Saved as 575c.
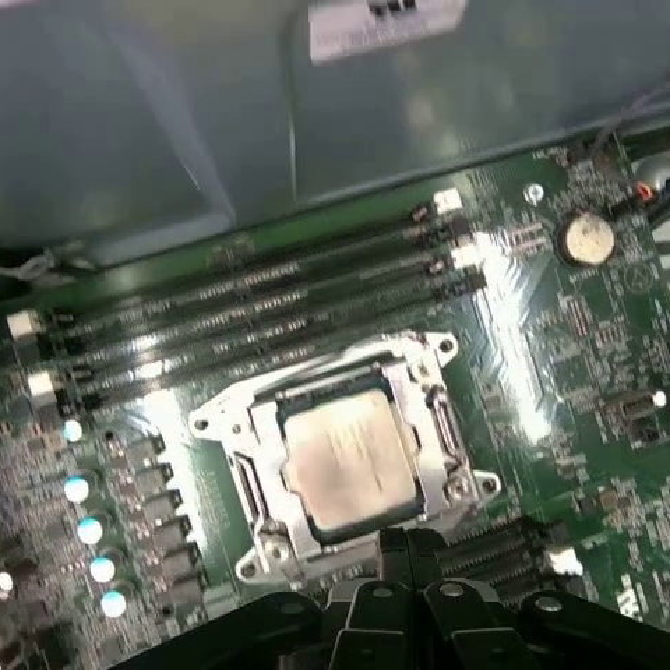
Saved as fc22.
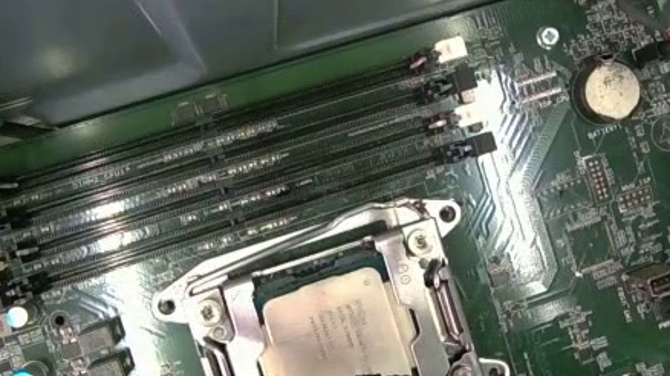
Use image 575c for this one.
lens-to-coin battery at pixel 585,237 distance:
21 centimeters
